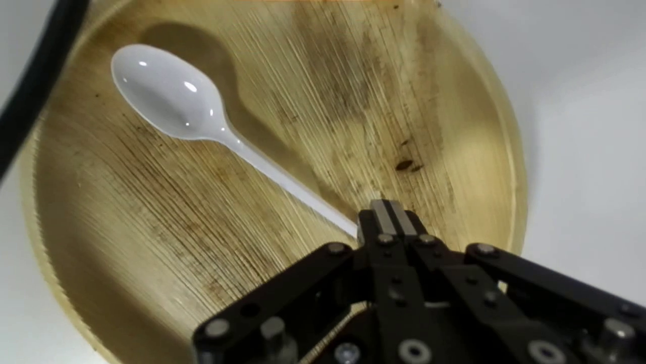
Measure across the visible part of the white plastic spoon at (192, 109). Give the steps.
True size ≈ 12.9 cm
Endpoints: (113, 55), (322, 199)
Size in the image = √((322 - 113)² + (199 - 55)²) = 254 px
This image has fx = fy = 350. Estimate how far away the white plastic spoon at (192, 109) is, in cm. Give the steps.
Depth = focal length × true size / size in the image = 350 × 12.9 / 254 = 17.8 cm
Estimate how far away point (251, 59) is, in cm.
18.3
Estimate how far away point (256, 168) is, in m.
0.19
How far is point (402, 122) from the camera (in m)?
0.19
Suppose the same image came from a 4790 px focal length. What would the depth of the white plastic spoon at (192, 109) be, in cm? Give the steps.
Depth = focal length × true size / size in the image = 4790 × 12.9 / 254 = 243.3 cm
